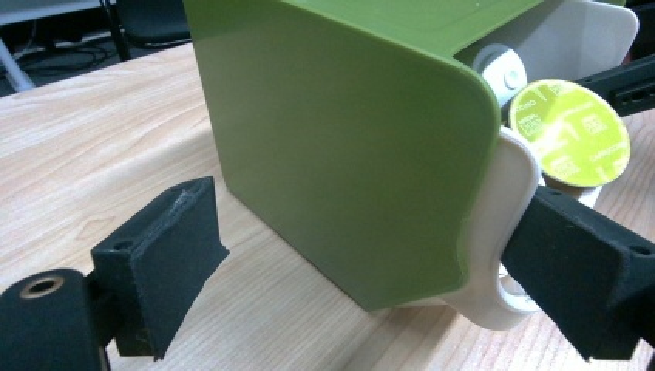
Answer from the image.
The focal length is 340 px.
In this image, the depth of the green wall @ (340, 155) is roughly 5 inches.
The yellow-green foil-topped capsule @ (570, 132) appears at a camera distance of 6 inches.
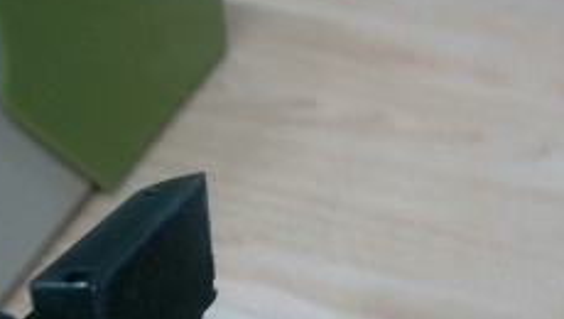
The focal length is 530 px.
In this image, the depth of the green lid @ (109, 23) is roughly 8 inches.
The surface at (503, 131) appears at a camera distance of 10 inches.
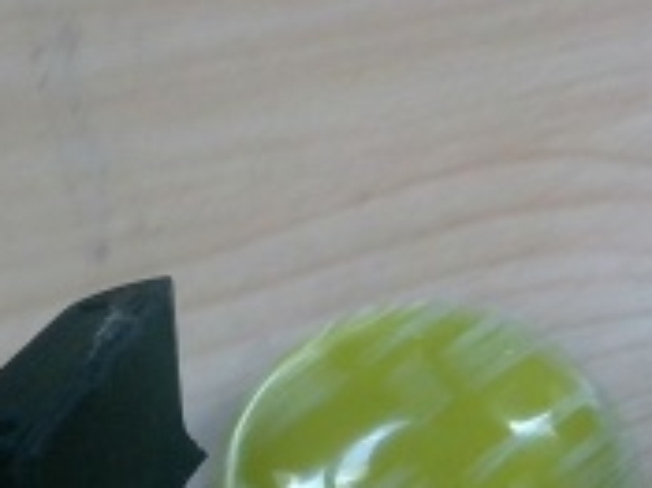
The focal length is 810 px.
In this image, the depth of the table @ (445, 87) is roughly 8 inches.
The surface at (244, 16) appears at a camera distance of 8 inches.
